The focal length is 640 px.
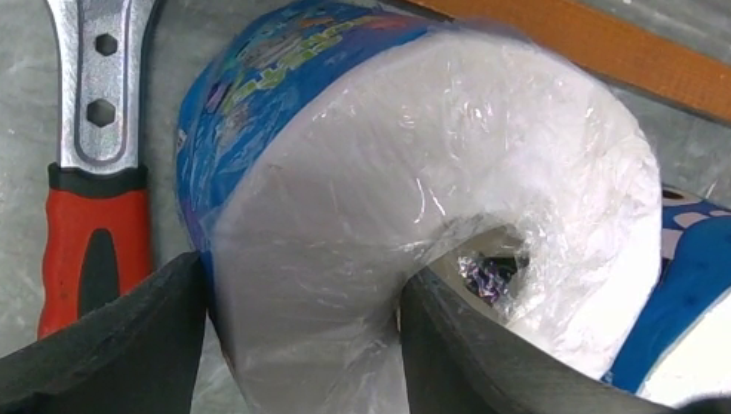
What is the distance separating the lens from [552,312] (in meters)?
0.16

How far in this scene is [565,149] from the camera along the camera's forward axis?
0.460ft

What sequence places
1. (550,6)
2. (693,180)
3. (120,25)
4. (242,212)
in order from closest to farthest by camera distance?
(242,212), (120,25), (550,6), (693,180)

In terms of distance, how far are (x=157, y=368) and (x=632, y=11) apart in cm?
23.7

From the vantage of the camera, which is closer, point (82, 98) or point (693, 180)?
point (82, 98)

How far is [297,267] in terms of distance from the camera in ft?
0.42

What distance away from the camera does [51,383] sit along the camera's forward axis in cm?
7.3

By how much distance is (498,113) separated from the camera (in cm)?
13.2

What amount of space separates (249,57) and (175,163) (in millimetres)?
57

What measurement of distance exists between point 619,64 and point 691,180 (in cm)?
10.0

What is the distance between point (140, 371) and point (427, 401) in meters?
0.05

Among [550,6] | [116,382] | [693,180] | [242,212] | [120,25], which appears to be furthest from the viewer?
[693,180]

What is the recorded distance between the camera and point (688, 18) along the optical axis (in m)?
0.27

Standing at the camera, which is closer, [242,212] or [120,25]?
[242,212]

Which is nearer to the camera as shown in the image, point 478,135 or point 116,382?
point 116,382

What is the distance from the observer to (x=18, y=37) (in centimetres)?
18.3

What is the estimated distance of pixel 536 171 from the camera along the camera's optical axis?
13.9cm

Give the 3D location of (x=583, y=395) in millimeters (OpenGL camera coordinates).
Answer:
(25, -21, -74)

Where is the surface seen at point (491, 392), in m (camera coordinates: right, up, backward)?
(0.014, -0.021, -0.075)

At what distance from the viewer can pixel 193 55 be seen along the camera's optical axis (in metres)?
0.20

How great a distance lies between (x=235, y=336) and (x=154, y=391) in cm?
2.6

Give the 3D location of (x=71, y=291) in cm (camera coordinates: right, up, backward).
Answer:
(-9.4, -2.7, -20.0)

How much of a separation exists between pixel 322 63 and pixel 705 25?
0.22 meters
